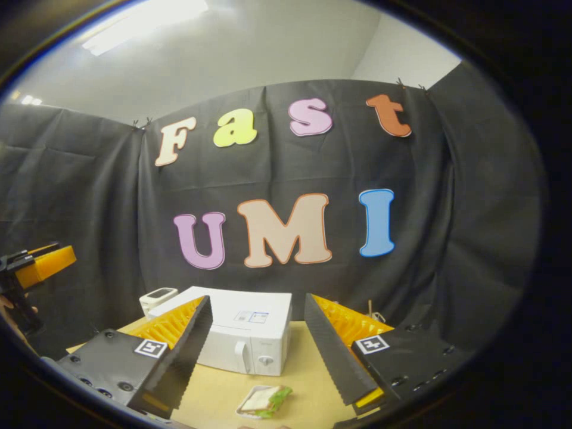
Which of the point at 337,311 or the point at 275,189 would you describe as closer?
the point at 337,311

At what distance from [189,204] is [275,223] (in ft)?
1.417

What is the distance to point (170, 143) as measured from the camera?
0.873m

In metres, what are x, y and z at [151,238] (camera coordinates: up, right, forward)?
(-0.150, -0.739, 0.853)

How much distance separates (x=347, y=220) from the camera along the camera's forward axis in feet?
2.465

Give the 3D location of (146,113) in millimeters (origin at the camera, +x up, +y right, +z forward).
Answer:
(864, -966, 924)

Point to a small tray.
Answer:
(245, 410)

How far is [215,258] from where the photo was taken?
80.5 cm

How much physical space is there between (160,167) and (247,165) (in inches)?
21.14

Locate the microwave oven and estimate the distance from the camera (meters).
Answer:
[238,336], 0.374 meters

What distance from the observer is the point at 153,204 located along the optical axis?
85.9 cm

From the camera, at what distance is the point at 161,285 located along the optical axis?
84.4 centimetres

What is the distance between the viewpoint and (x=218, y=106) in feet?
2.790

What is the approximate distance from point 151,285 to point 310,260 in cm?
93.3

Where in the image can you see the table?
(304, 369)

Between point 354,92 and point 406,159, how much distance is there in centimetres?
46.8

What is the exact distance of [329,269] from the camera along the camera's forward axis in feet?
2.482

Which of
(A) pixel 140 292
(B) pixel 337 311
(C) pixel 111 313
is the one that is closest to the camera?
(B) pixel 337 311

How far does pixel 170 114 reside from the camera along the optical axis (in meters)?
0.896

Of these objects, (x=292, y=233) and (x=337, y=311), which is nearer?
(x=337, y=311)
